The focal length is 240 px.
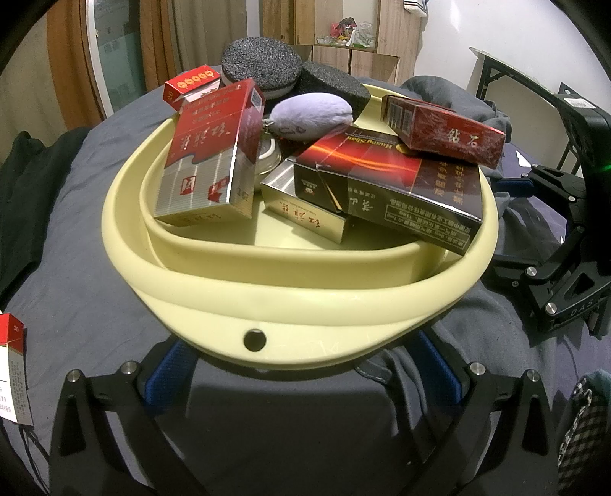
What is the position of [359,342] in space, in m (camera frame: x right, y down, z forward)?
(0.019, 0.029, 0.070)

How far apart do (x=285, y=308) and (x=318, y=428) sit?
7.6 cm

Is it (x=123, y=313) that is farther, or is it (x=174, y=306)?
(x=123, y=313)

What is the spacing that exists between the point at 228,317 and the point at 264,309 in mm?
13

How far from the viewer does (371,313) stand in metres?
0.07

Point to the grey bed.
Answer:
[76, 297]

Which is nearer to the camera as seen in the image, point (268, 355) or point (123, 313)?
point (268, 355)

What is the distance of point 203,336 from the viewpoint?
7.2cm

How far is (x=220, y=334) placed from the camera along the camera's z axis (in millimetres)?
72

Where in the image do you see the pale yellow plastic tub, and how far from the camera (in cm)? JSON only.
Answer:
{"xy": [267, 297], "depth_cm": 7.5}

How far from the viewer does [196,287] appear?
0.08m

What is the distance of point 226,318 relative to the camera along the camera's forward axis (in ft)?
0.25

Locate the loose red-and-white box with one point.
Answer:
(11, 366)

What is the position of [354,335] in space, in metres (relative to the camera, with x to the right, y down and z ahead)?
(0.018, 0.027, 0.071)

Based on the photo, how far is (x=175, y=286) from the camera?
0.263 feet

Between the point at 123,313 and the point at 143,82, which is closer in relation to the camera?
the point at 123,313

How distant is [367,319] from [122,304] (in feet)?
0.53

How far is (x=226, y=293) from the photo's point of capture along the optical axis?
76 mm

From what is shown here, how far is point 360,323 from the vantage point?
0.07 meters

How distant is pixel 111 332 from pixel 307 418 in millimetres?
141
